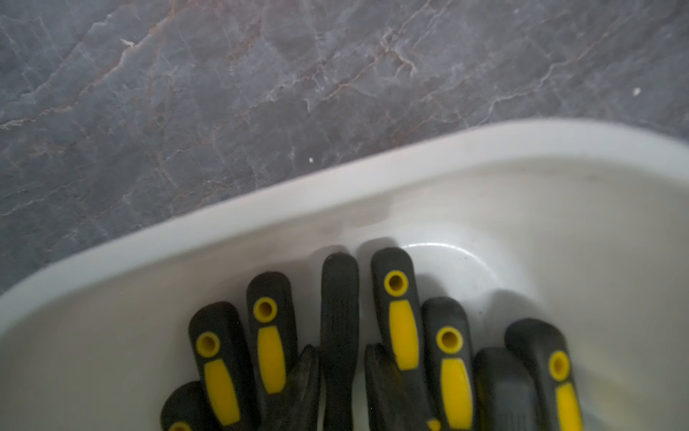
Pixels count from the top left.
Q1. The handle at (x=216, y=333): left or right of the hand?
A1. Left, that's it.

